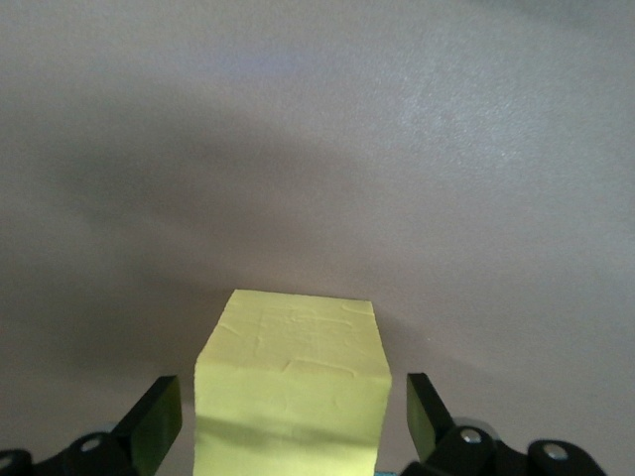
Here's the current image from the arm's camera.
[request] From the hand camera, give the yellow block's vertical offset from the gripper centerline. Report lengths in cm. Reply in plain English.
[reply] In the tool frame, the up-or-down offset from the tool line to the yellow block is 2.2 cm up.
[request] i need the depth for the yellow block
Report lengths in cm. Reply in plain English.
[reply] In this image, the depth of the yellow block is roughly 12.0 cm.
